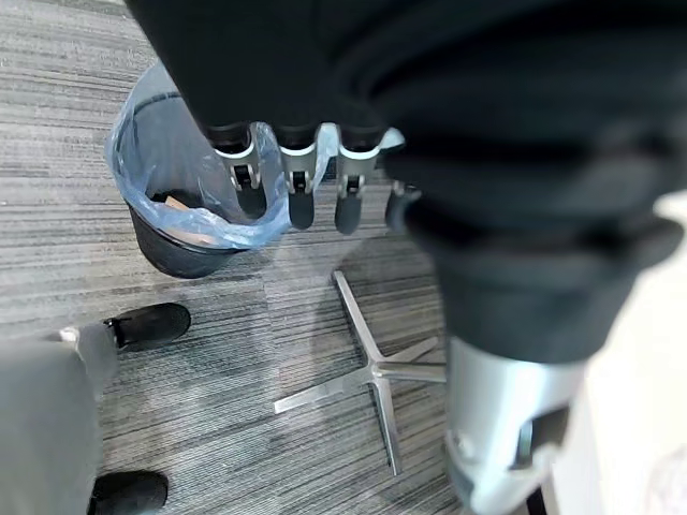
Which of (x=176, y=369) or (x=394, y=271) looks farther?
(x=394, y=271)

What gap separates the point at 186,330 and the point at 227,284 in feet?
0.343

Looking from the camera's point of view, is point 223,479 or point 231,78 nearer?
point 231,78

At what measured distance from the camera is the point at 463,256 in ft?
0.211

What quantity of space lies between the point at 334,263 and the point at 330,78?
2.113 ft

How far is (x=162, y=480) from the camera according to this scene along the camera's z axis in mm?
542

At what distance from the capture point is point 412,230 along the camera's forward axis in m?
0.078

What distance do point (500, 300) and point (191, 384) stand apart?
0.622 meters

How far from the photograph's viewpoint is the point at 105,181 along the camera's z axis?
564mm

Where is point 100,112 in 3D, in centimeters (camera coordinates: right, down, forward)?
(-42.7, -28.1, 57.2)

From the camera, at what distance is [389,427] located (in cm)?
71.1

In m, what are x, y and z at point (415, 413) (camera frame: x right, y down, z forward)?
(0.146, 0.308, 0.753)

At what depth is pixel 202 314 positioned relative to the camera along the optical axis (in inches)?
23.51

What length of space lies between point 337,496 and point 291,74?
748 millimetres

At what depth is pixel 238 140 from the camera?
13.2 centimetres

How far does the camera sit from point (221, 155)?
14.5 centimetres

